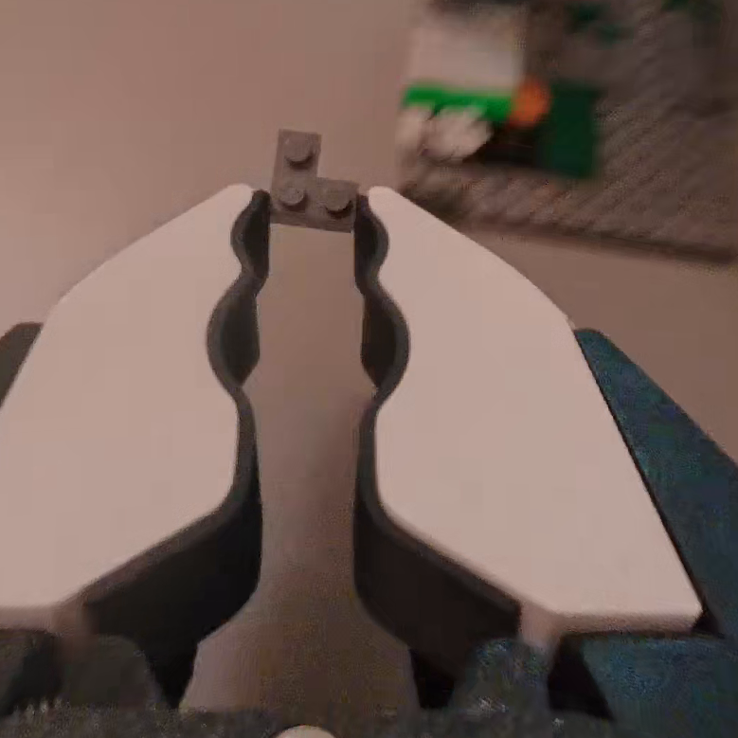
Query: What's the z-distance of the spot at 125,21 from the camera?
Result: 21.5 cm.
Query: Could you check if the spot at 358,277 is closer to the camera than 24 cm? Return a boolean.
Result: True
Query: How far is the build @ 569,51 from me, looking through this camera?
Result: 22.7 cm.
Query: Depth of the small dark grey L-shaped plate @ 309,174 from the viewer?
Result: 13.5 cm.
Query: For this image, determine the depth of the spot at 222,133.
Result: 20.9 cm.
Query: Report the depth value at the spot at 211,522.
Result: 7.2 cm.
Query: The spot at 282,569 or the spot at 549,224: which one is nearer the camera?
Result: The spot at 282,569.
